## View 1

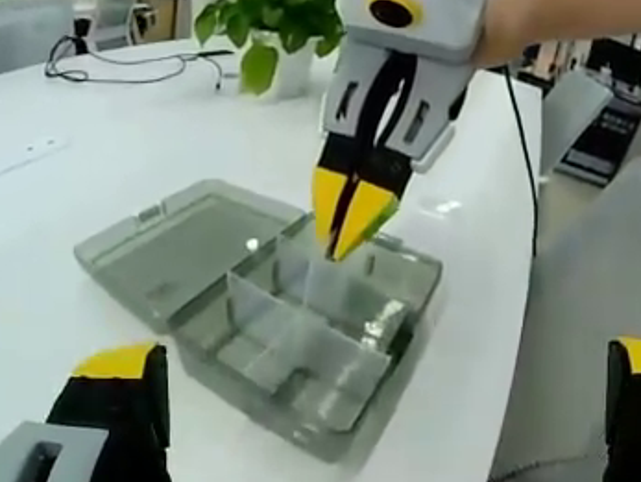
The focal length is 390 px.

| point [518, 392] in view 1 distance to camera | 25 cm |
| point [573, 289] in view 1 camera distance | 28 cm |
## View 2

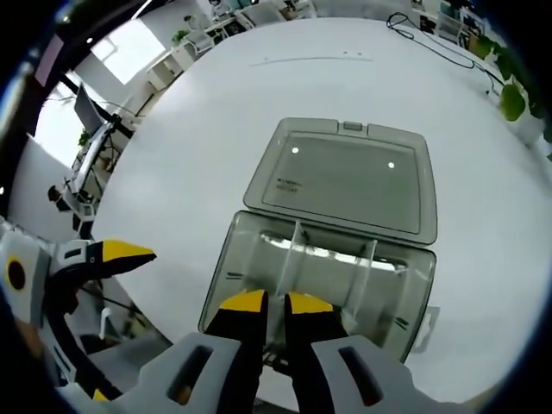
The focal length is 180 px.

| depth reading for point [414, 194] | 12 cm |
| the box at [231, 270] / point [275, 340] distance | 8 cm |
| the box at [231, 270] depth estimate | 15 cm |
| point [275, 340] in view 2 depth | 14 cm |
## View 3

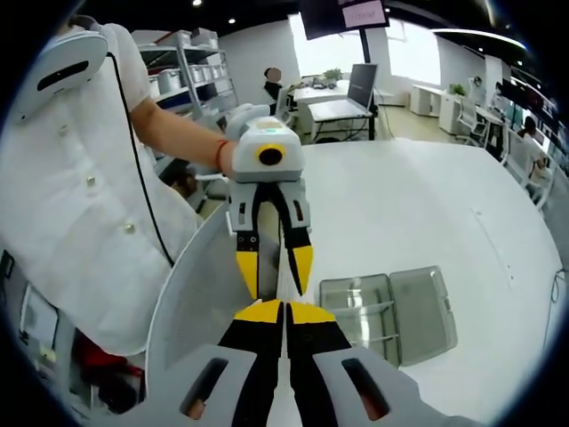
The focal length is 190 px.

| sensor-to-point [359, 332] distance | 25 cm |
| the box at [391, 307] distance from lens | 23 cm |
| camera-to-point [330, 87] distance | 213 cm |
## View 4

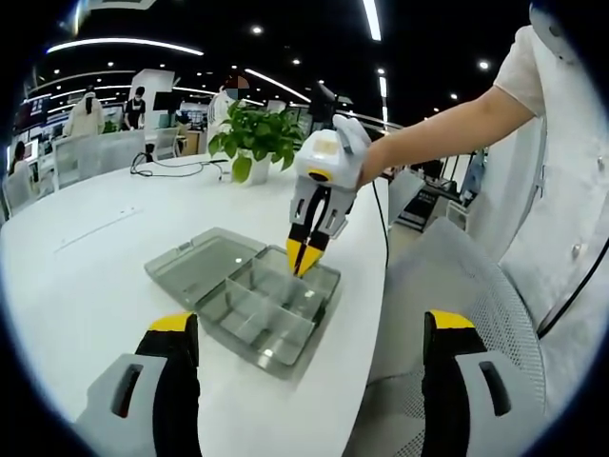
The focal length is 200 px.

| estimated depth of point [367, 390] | 17 cm |
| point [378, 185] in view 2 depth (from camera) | 14 cm |
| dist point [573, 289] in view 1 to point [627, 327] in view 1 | 8 cm |
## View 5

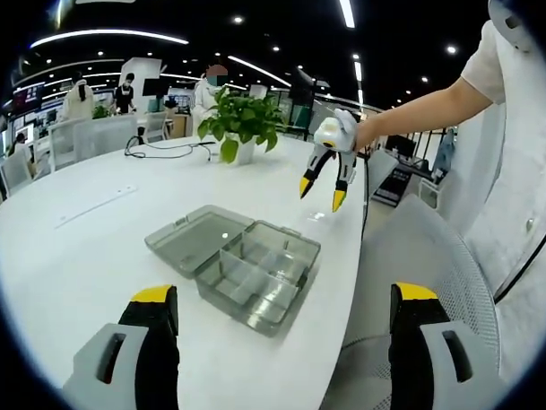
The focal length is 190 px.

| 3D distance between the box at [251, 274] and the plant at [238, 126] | 56 cm |
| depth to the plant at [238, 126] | 63 cm |
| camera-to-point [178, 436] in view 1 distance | 19 cm |
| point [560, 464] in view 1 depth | 18 cm |
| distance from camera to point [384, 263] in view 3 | 32 cm |
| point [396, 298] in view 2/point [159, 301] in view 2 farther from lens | point [159, 301] in view 2 |
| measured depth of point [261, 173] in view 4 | 70 cm |
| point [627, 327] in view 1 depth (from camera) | 20 cm |
